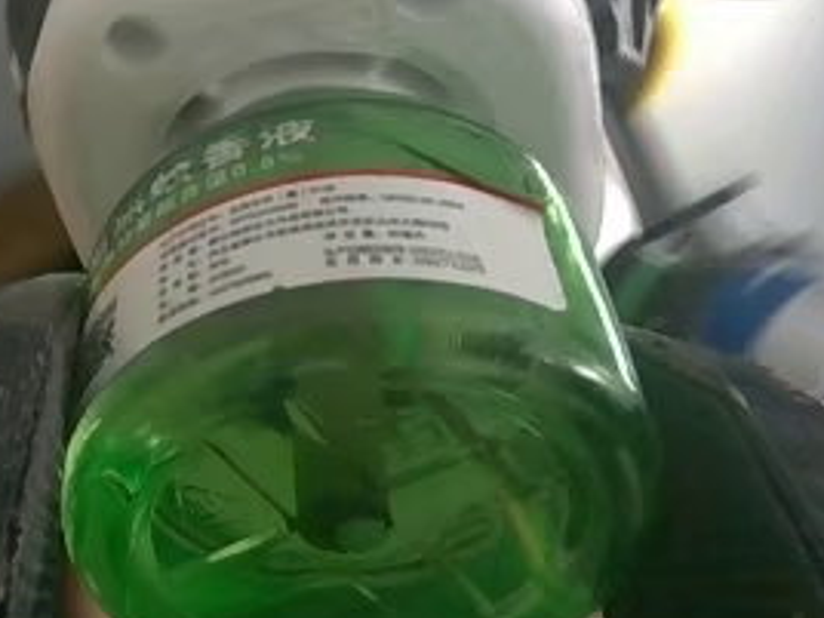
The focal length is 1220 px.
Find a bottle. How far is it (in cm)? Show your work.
Position in the image: (361, 453)
Edge pixels: (81, 362), (646, 428)
Apparent span = sqrt((646 - 81)**2 + (428 - 362)**2) = 569 px
Actual span ~ 3.7 cm
Depth = focal length * actual span / apparent span = 1220 * 3.7 / 569 = 7.9 cm
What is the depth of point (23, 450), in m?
0.072
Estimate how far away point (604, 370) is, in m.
0.075
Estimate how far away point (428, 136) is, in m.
0.088
